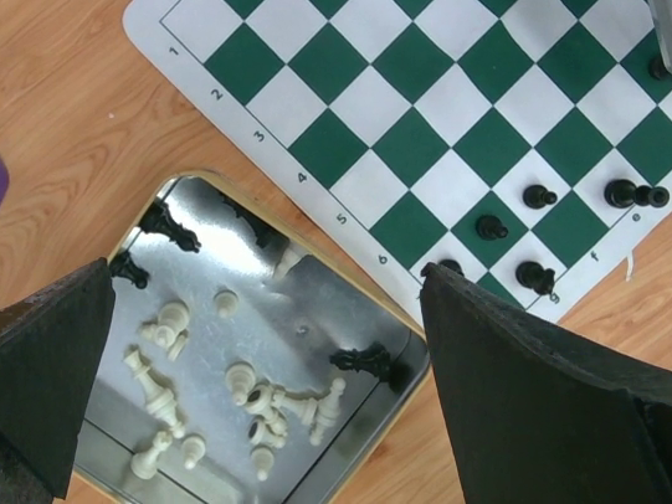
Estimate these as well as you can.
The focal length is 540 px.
(1) For alignment with the metal tray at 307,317, what lateral step should the arm take in inches? Number only. Count right as positive.
Solution: +0.9
(2) Compute the distance between the fingertips and the green-and-white board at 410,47. Measure in inches. Number only.
Solution: 9.3
(3) Which way to the white pawn at 143,461 from the tool tip, left or right?
Solution: left
(4) For alignment with the black pawn at 534,277, is a rightward move of the end effector required? Answer yes or no.
Solution: Yes
(5) Along the gripper's pointing direction, how far is the fingertip plane from the white pawn at 143,461 in inches? Number only.
Solution: 0.4
(6) Say the depth of the metal tray. Measure in inches. Number only.
Solution: 13.6
